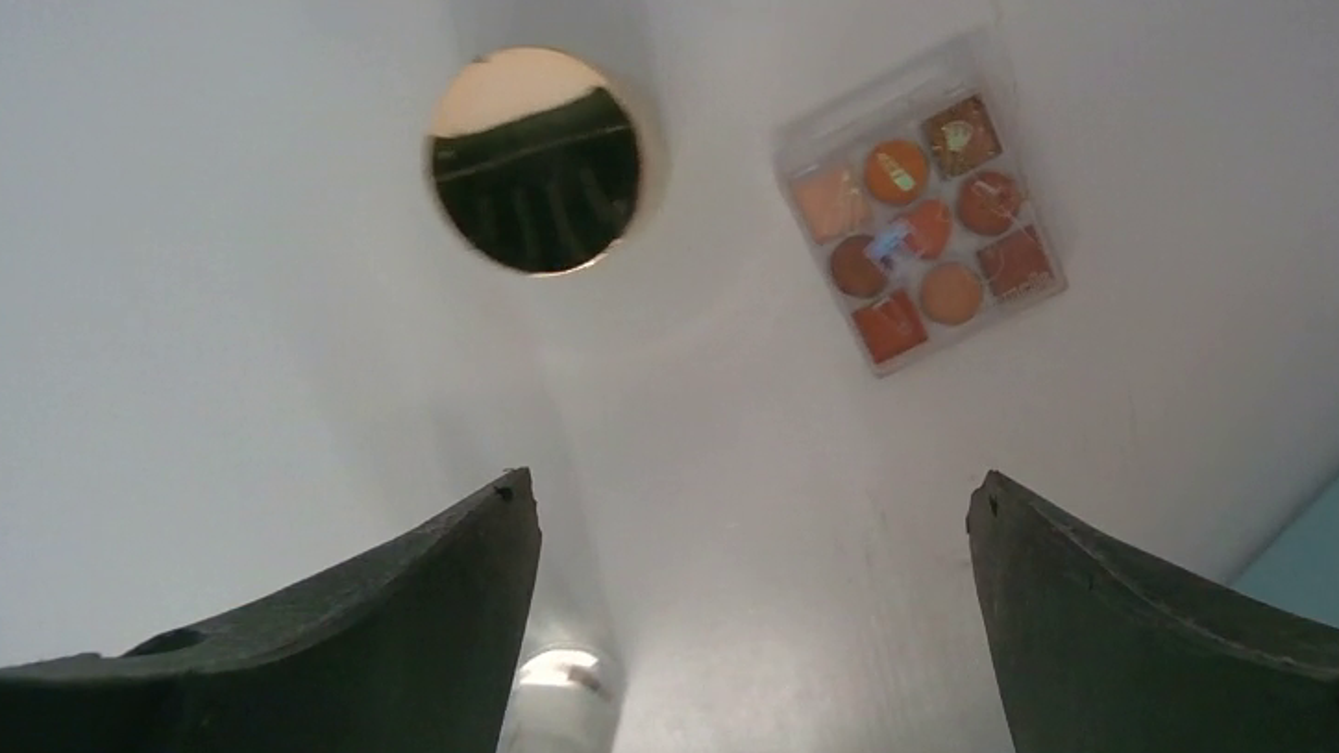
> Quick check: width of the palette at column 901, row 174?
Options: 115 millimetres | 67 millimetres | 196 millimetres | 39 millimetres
67 millimetres
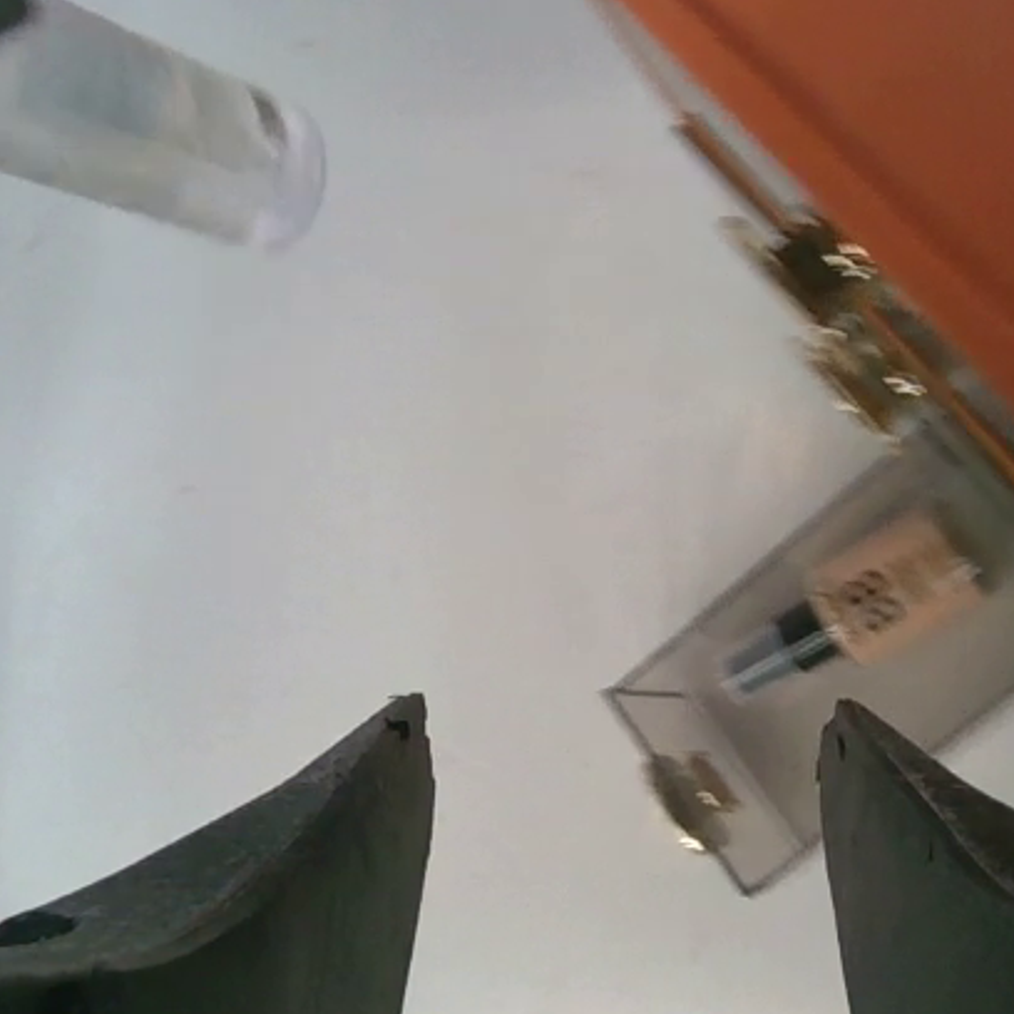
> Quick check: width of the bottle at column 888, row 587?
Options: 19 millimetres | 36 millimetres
36 millimetres
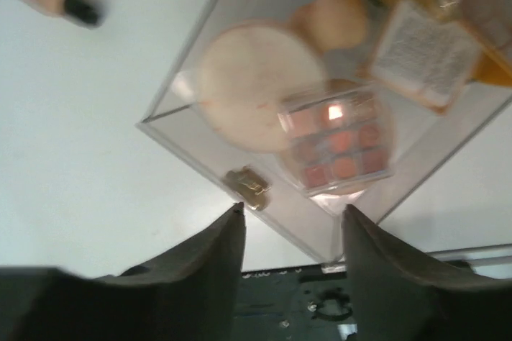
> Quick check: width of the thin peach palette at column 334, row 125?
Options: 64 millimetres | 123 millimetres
64 millimetres
